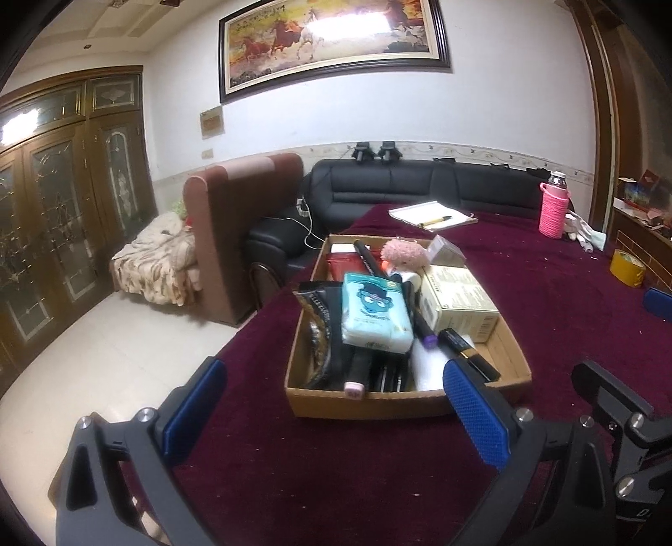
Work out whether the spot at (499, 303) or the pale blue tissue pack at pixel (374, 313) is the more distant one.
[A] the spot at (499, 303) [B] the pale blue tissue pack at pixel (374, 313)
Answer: A
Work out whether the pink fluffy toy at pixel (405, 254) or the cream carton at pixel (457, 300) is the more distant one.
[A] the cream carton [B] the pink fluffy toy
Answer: B
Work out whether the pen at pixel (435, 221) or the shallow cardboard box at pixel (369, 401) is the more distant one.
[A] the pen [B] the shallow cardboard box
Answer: A
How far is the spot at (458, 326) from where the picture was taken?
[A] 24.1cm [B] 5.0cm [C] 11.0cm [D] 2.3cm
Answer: A
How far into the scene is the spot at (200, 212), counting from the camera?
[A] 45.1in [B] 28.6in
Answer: A
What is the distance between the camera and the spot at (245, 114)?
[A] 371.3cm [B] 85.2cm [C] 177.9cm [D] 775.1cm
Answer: C
